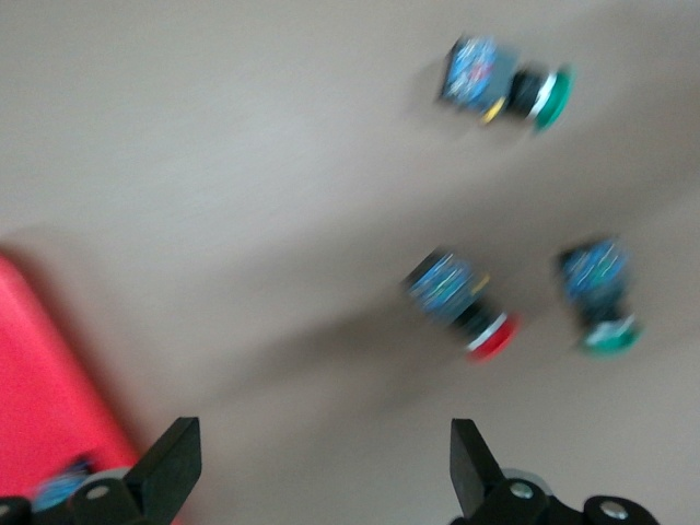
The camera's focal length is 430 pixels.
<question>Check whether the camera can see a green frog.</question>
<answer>No</answer>
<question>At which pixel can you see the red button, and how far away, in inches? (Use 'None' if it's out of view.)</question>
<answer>(459, 301), 11.2 inches</answer>
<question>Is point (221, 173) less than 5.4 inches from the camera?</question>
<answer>No</answer>
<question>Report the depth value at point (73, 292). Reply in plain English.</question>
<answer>Its depth is about 11.2 inches.</answer>
